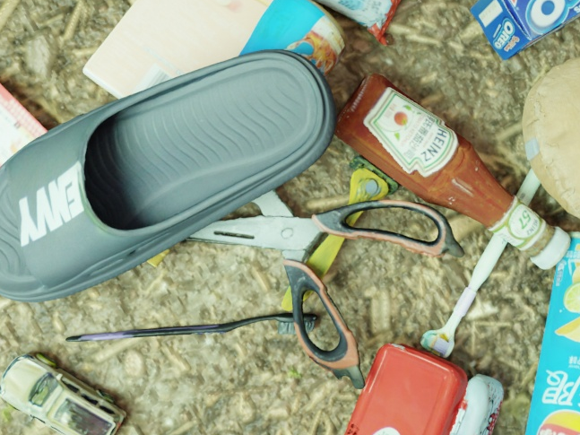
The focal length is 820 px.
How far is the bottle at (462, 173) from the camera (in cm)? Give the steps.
Opposite edges: (349, 97), (563, 255)
True size parallel to the image plane ~ 20.7 cm
Apparent size = sqrt((563 - 349)**2 + (255 - 97)**2) = 266 px
Distance = focal length * true size / apparent size = 820 * 20.7 / 266 = 63.8 cm
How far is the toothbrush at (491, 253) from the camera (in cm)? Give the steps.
Opposite edges: (530, 170), (433, 353)
True size parallel to the image plane ~ 16.9 cm
Apparent size = sqrt((530 - 433)**2 + (353 - 170)**2) = 207 px
Distance = focal length * true size / apparent size = 820 * 16.9 / 207 = 66.9 cm
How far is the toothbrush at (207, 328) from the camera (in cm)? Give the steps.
Opposite edges: (70, 336), (315, 323)
True size parallel to the image plane ~ 18.6 cm
Apparent size = sqrt((315 - 70)**2 + (336 - 323)**2) = 245 px
Distance = focal length * true size / apparent size = 820 * 18.6 / 245 = 62.3 cm
